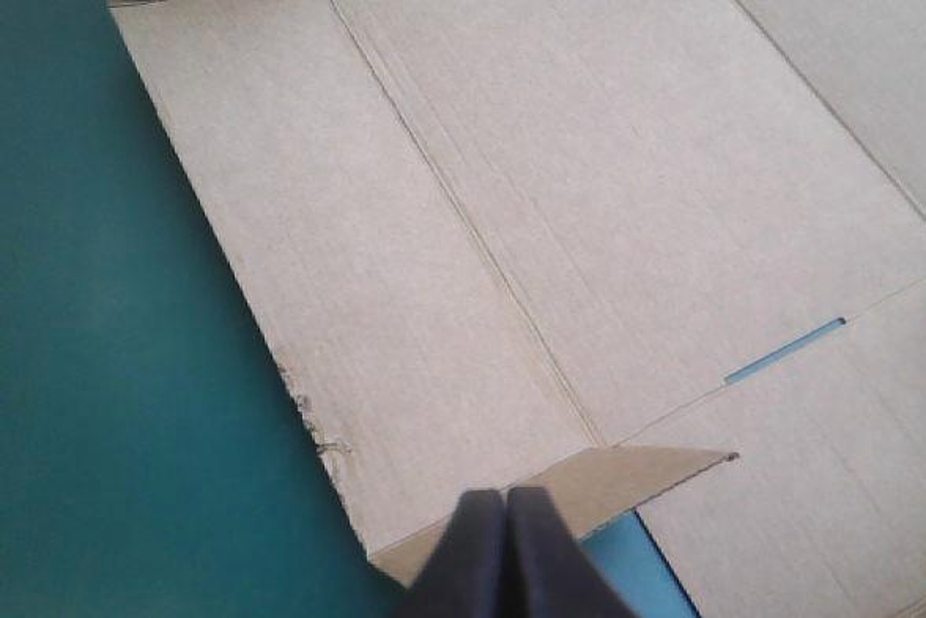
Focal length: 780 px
Q1. how far from the cut brown cardboard box at (512, 224) are the gripper tips right now
Use inches. A rough figure will do. Tell me briefly.
A1. Looks like 9 inches.

